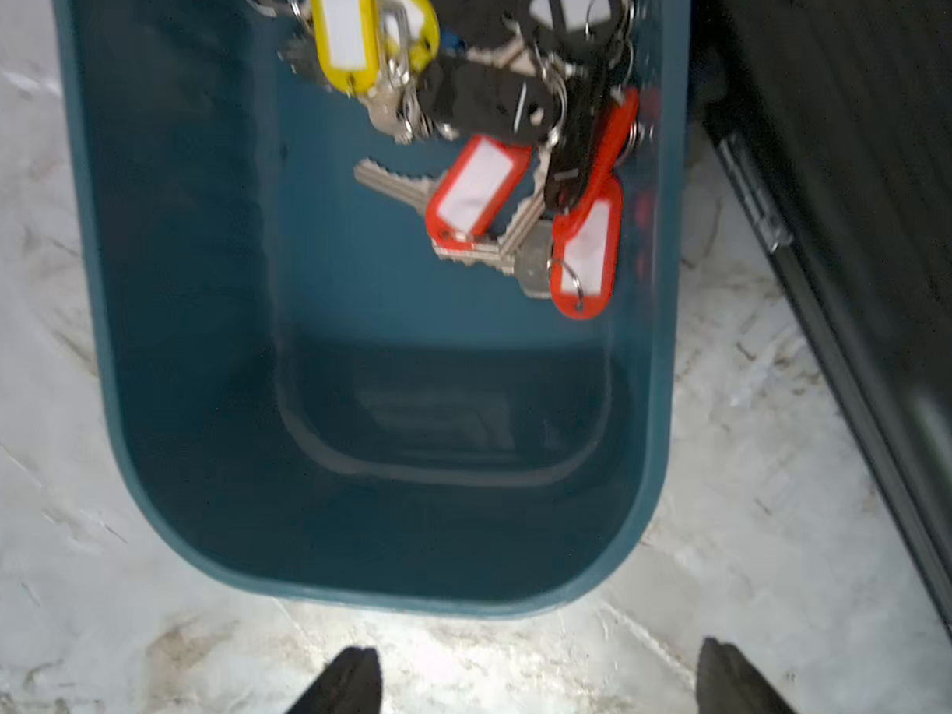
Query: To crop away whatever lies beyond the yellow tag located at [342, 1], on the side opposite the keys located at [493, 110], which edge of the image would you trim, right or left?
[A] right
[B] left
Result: B
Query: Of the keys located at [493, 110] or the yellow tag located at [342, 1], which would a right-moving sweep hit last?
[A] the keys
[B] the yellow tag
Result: A
